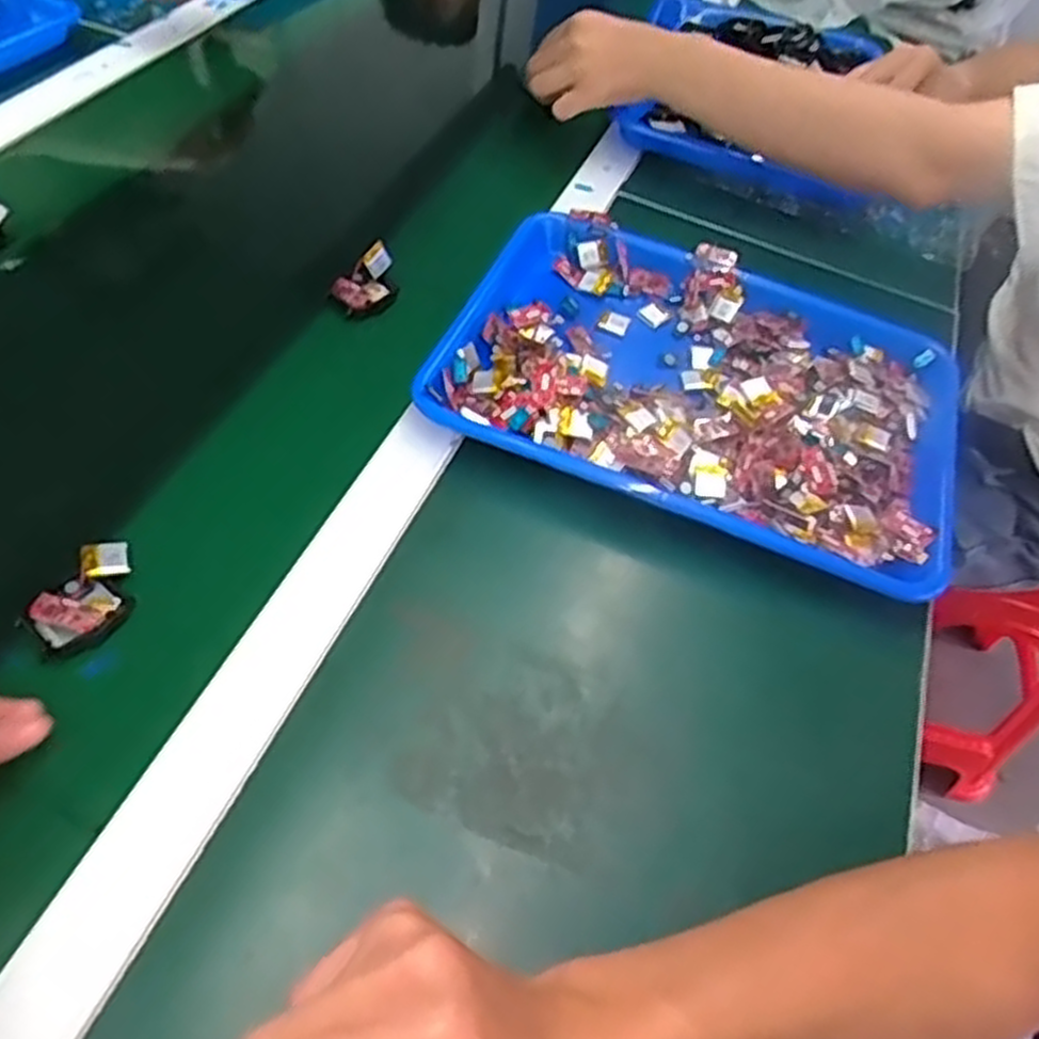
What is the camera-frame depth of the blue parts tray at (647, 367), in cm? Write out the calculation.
Opposite edges: (419, 367), (951, 567)
Actual size across the view ≈ 38.4 cm
Size in pixels = sqrt((951 - 419)^2 + (567 - 367)^2) = 568 px
Focal length ≈ 850 px
Depth = focal length * actual size / size in pixels = 850 * 38.4 / 568 = 57.5 cm
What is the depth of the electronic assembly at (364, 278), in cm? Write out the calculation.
Opposite edges: (334, 302), (387, 249)
Actual size across the view ≈ 5.3 cm
Size in pixels = sqrt((387 - 334)^2 + (302 - 249)^2) = 75 px
Depth = focal length * actual size / size in pixels = 850 * 5.3 / 75 = 60.1 cm
